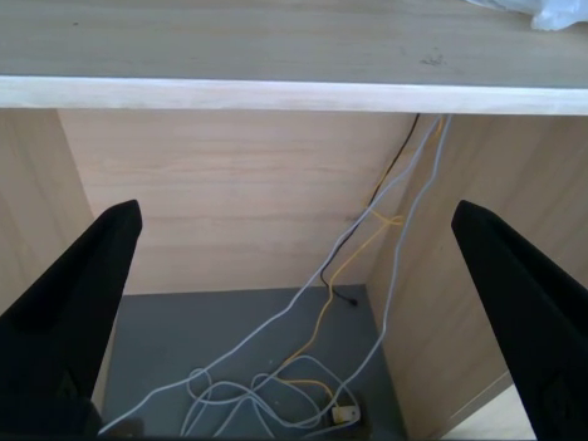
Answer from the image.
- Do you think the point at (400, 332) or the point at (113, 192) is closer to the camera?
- the point at (113, 192)
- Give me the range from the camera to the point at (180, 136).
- approximately 80.7 cm
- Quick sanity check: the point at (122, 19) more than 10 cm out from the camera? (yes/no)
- yes
